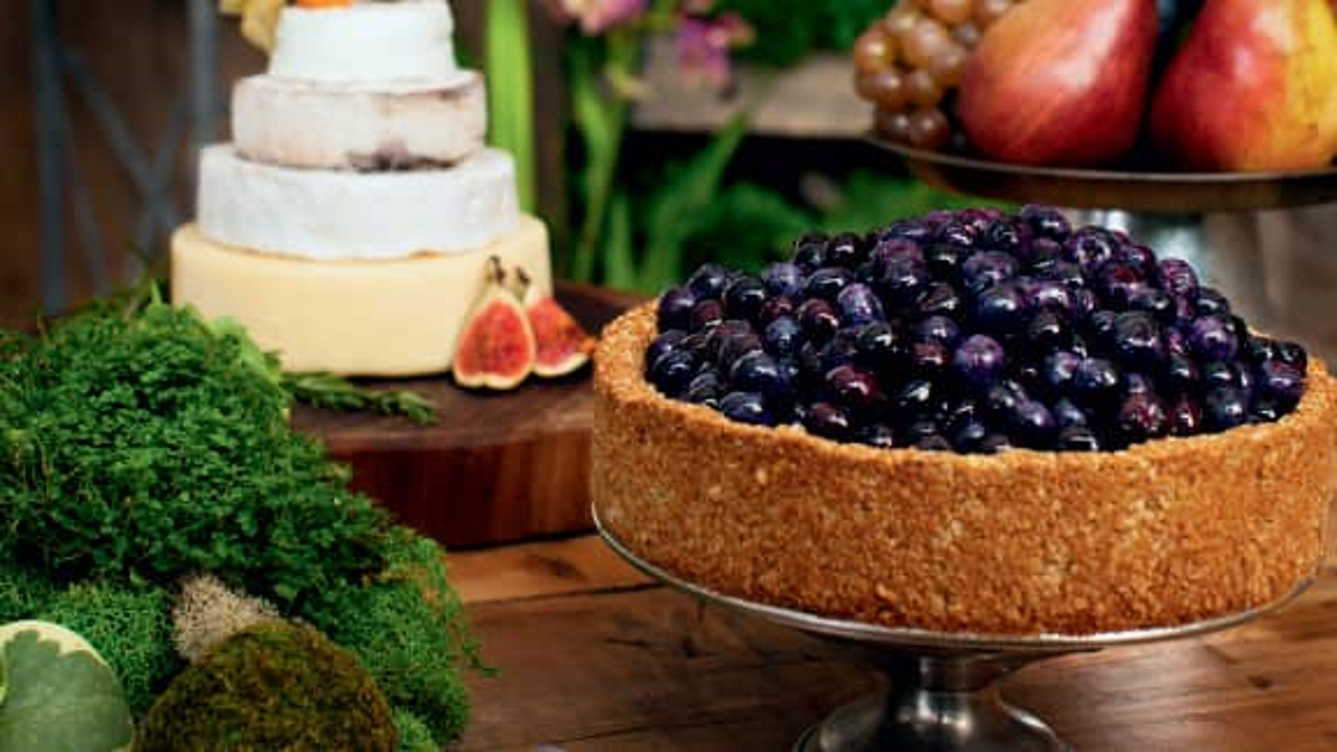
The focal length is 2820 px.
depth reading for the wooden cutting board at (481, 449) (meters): 1.24
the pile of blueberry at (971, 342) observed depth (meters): 0.91
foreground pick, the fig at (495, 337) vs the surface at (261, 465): surface at (261, 465)
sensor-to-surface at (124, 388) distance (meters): 1.00
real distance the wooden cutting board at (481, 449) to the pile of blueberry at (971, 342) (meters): 0.38
